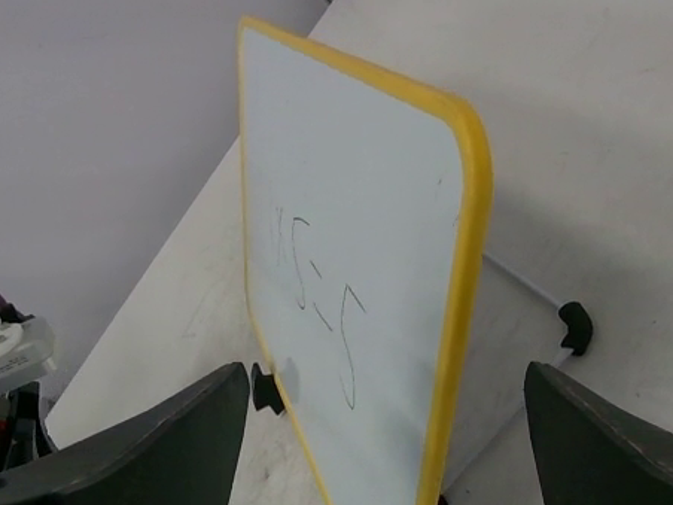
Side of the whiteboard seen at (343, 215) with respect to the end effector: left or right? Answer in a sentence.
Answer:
Horizontally, the whiteboard seen at (343, 215) is offset from the gripper to the left.
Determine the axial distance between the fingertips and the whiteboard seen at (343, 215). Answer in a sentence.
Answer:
The remaining forward travel before the fingers are even with the whiteboard seen at (343, 215) is 87 millimeters.
